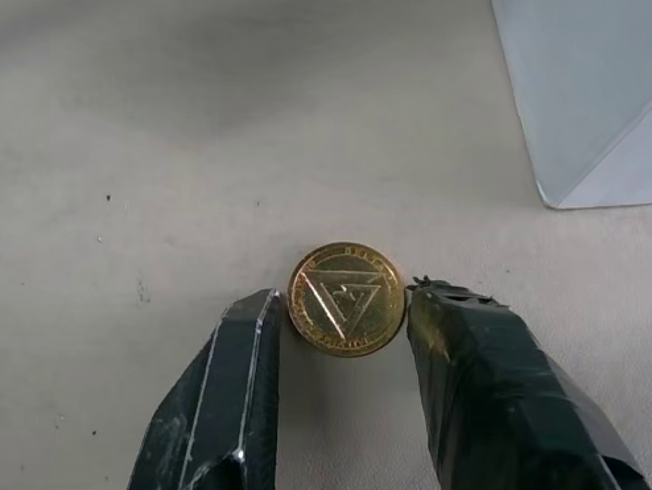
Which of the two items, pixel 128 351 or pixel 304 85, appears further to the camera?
pixel 304 85

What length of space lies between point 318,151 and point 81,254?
0.186 feet

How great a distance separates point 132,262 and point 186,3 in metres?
0.069

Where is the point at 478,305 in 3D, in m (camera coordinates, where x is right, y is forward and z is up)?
(0.025, 0.085, -0.010)

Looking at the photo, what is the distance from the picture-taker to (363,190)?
11.5cm

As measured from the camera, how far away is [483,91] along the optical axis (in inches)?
4.98

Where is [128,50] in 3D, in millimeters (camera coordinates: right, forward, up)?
(-48, 124, 47)

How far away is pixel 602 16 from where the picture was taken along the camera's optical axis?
90 mm

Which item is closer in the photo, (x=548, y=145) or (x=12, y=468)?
(x=12, y=468)

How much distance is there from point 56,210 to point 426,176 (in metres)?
0.082

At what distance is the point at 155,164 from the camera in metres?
0.116

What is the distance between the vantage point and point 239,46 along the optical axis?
12.7 centimetres

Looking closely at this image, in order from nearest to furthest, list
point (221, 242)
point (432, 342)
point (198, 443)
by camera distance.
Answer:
point (198, 443)
point (432, 342)
point (221, 242)

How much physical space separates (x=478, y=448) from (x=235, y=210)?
69 millimetres

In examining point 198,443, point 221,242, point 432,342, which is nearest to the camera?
point 198,443

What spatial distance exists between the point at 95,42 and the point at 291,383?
0.309 ft

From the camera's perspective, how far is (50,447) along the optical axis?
3.65 inches

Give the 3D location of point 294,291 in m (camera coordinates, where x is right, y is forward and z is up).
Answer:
(-0.006, 0.102, -0.009)

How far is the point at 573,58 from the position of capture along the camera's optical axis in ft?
0.331

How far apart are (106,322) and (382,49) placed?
0.296 ft

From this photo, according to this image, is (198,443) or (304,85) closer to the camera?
(198,443)

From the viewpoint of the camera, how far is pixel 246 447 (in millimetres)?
59

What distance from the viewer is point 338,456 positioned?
9.2cm
